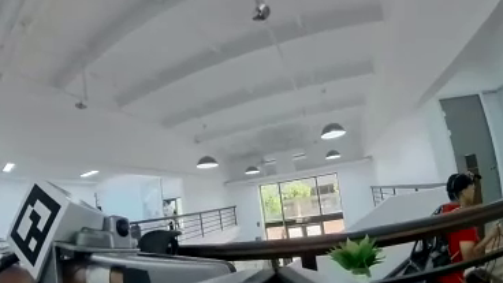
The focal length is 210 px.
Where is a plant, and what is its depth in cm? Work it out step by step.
Pixel: (356, 256)
Edges: (344, 242), (371, 266)
Apparent span = sqrt((371 - 344)^2 + (266 - 242)^2) = 36 px
Actual span: about 11.2 cm
Distance from the camera = focal length * actual span / apparent span = 210 * 11.2 / 36 = 65.3 cm
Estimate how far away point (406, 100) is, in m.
2.973
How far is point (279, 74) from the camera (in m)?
4.280
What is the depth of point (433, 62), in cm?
192.0
